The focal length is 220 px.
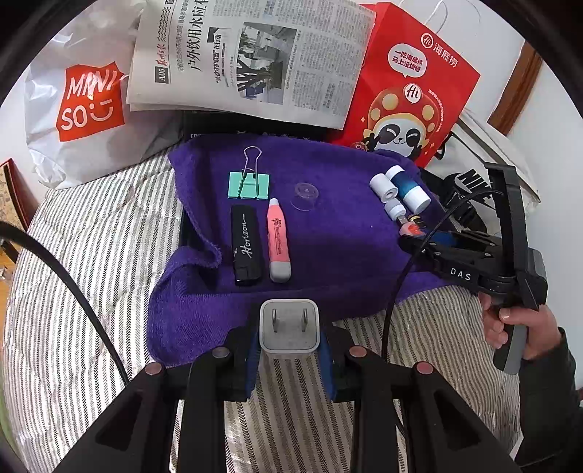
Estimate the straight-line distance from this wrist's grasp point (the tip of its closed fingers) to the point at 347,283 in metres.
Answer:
0.054

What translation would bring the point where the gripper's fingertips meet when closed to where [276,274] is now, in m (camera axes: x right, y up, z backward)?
(-0.007, 0.018, -0.041)

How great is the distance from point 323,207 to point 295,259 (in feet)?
0.266

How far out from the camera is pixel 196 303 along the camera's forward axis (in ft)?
0.406

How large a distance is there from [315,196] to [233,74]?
0.162m

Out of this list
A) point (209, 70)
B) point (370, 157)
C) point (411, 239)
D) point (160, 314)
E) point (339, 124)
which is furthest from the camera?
point (370, 157)

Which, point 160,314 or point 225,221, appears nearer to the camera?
point 160,314

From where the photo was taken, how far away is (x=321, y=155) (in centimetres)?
27.7

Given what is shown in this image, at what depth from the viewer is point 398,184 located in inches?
11.41

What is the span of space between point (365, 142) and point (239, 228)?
0.819 ft

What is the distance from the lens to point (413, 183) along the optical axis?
0.278 m

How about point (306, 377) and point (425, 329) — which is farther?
point (425, 329)

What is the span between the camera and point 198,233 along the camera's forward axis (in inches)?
6.22

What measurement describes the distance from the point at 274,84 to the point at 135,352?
29.4 cm

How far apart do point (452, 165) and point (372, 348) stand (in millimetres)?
398

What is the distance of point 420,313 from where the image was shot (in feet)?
0.654

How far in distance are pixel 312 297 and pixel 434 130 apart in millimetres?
375

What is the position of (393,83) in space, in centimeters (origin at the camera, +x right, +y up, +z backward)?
(15.2, 24.0, -22.4)

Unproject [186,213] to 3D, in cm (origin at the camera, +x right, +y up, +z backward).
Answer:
(-7.7, 3.1, -15.9)

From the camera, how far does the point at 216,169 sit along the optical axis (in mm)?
231

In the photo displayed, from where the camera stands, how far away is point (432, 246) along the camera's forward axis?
0.185 meters

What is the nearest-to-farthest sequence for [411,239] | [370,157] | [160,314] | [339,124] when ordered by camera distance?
[160,314], [411,239], [339,124], [370,157]

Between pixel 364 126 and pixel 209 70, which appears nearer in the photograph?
pixel 209 70

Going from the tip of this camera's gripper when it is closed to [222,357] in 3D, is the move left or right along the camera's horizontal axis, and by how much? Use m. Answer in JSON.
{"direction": "left", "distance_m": 0.024}

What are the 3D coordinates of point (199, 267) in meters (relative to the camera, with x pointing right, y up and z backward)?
(-0.059, -0.010, -0.144)

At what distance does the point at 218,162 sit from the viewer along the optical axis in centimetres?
23.4

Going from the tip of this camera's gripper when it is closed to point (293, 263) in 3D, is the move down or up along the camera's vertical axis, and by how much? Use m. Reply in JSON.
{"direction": "up", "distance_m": 0.025}
